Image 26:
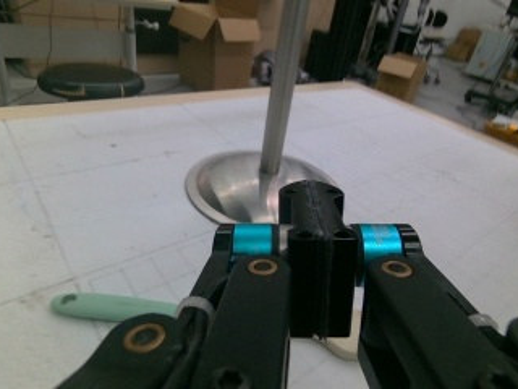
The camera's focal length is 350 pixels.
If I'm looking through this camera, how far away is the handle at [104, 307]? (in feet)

I'd say 0.7ft.

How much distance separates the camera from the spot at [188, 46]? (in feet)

It's roughly 8.0ft from the lens.

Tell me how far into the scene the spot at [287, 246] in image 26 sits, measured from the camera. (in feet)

About 0.3ft from the camera.

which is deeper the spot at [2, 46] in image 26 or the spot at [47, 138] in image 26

The spot at [2, 46] in image 26 is further.

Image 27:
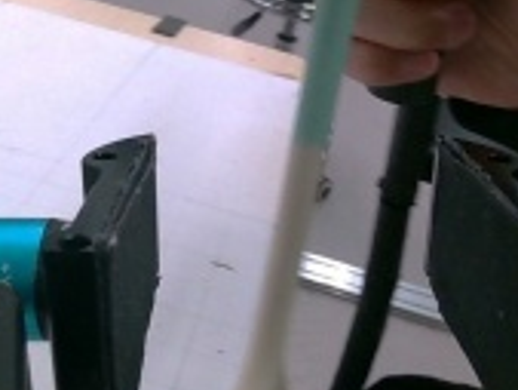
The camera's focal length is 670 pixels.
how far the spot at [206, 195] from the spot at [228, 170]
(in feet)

0.1ft

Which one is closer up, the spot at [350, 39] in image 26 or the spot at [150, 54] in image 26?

That's the spot at [350, 39] in image 26.

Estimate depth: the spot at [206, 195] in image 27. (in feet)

About 1.2ft.

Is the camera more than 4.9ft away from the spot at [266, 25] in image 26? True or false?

True.

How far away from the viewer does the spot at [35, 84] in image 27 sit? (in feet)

The spot at [35, 84] in image 27 sits about 1.3ft away.

